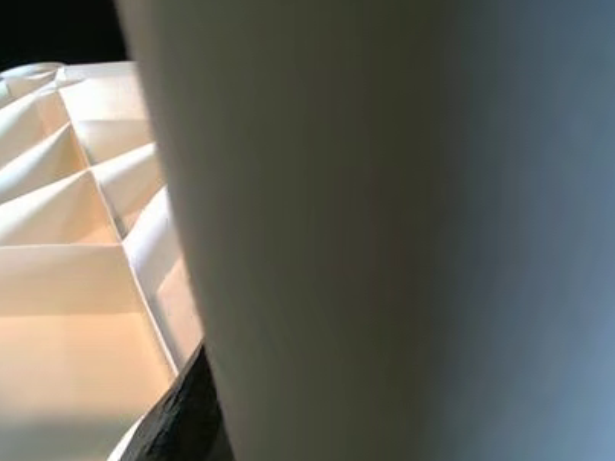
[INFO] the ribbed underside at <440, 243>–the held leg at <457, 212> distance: 0.3 centimetres.
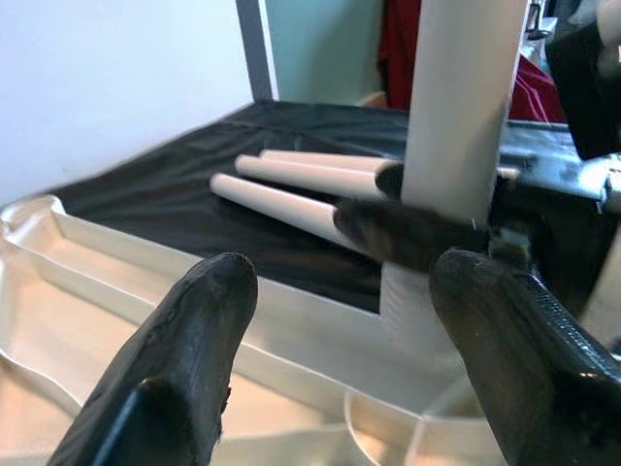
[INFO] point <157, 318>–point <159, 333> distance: 0.4 centimetres.
